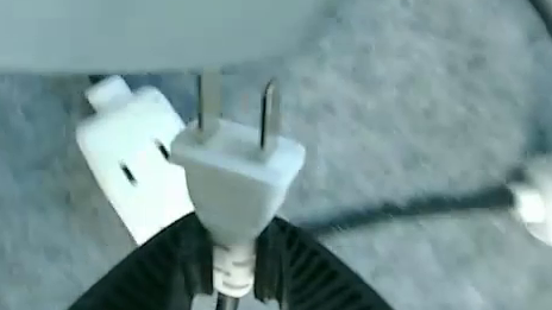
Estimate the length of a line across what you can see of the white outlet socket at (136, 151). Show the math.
Actual size ~ 3.0 cm
Edges: (95, 178), (183, 122)
Apparent size = sqrt((183 - 95)**2 + (178 - 122)**2) = 104 px
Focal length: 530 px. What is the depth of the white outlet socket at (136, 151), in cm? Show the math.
Depth = focal length * actual size / apparent size = 530 * 3.0 / 104 = 15.3 cm
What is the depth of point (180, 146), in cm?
10.4
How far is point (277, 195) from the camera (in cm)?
10.4
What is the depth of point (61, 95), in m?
0.171
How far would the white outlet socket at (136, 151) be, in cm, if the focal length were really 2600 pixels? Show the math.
Depth = focal length * actual size / apparent size = 2600 * 3.0 / 104 = 75.0 cm
